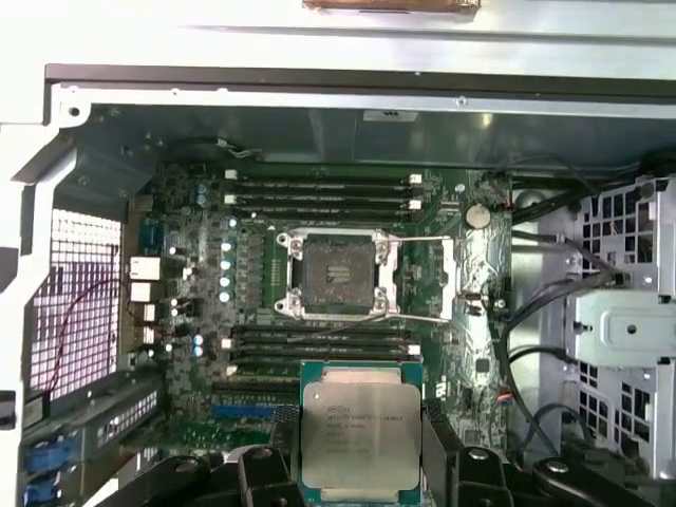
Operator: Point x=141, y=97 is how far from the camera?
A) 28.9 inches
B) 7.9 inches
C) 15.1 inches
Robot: B) 7.9 inches
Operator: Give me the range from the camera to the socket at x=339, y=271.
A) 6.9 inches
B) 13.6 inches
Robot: B) 13.6 inches
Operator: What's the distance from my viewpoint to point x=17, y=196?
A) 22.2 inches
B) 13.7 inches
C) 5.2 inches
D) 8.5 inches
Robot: D) 8.5 inches
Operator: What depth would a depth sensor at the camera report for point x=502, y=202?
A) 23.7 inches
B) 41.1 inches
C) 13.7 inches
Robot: C) 13.7 inches
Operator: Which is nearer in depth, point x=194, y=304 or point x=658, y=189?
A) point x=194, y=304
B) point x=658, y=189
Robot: B) point x=658, y=189
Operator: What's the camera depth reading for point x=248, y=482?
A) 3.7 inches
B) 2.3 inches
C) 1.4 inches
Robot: A) 3.7 inches
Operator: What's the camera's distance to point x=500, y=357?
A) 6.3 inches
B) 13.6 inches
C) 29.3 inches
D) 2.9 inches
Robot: B) 13.6 inches
